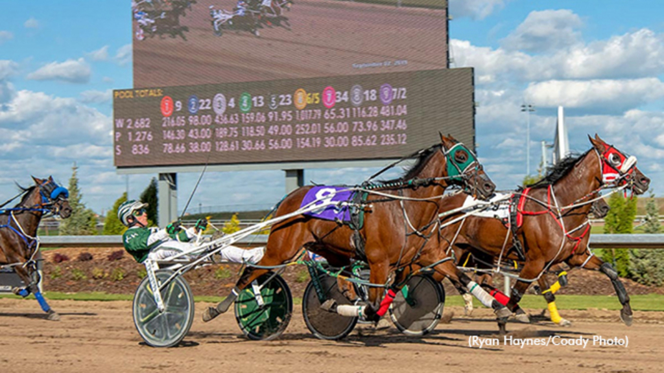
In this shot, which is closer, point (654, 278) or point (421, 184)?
point (421, 184)

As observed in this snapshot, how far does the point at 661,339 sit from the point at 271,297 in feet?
13.6

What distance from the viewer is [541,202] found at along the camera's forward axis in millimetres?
8328

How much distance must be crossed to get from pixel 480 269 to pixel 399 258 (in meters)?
2.72

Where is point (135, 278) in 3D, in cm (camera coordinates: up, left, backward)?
(-183, 393, -1502)

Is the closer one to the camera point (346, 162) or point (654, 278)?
point (654, 278)

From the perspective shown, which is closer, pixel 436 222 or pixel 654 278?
pixel 436 222

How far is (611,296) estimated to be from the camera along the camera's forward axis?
12.4 metres

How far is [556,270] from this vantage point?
10.1 metres

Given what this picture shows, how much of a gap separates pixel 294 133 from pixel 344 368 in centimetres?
1690

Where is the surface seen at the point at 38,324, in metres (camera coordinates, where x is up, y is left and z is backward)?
(-1.80, 3.81, -9.77)

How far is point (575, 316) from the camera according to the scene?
10.1 m

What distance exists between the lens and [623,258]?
14086mm

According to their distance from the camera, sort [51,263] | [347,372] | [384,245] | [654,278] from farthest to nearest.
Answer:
1. [51,263]
2. [654,278]
3. [384,245]
4. [347,372]

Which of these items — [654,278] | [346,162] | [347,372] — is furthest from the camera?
[346,162]

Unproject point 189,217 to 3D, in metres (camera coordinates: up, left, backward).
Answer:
(-1.26, 5.83, -30.67)

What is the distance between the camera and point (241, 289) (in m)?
7.93

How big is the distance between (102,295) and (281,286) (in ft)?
21.9

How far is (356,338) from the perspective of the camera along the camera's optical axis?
834 cm

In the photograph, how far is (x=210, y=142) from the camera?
24.0m

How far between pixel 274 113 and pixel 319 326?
51.1ft

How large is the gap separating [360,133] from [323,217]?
14373 mm

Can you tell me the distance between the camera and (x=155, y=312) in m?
7.59
